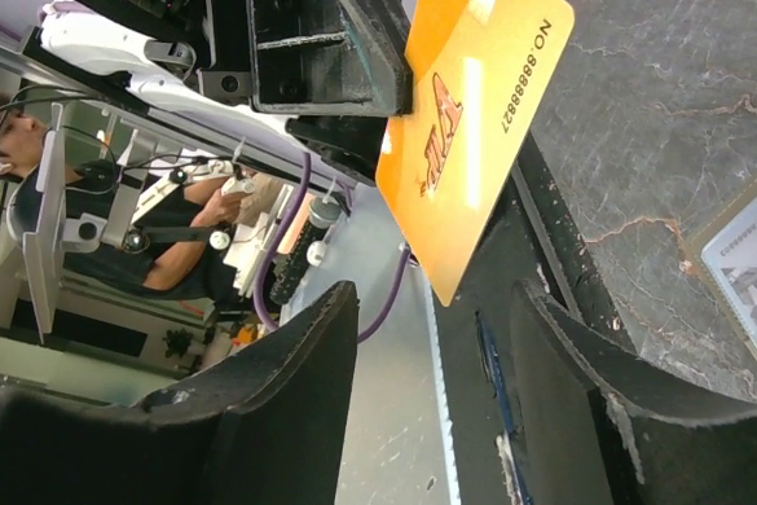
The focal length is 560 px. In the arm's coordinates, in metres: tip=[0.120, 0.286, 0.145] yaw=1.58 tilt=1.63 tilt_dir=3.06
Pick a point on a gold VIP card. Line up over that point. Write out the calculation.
Gold VIP card: pixel (492, 23)
Spot straight below the gripper: (754, 418)
Error right in the image ≈ 0.060 m (measured parallel to the ground, though from here the point appears left of the landing spot)
Error up in the image ≈ 0.023 m
Image right, in the arm's axes = (cos(yaw), sin(yaw)) = (cos(1.58), sin(1.58)) = (-0.009, 1.000)
Image up, in the arm's axes = (-sin(yaw), cos(yaw)) = (-1.000, -0.009)
Move = error right * image right + error up * image up = 0.060 * (-0.009, 1.000) + 0.023 * (-1.000, -0.009) = (-0.024, 0.060) m
Target = tip + move = (0.120, 0.286) + (-0.024, 0.060) = (0.096, 0.346) m
Distance to move = sqrt((-0.024)^2 + 0.060^2) = 0.065 m
Lined up already (within 0.02 m)? 0.065 >= 0.02, so no
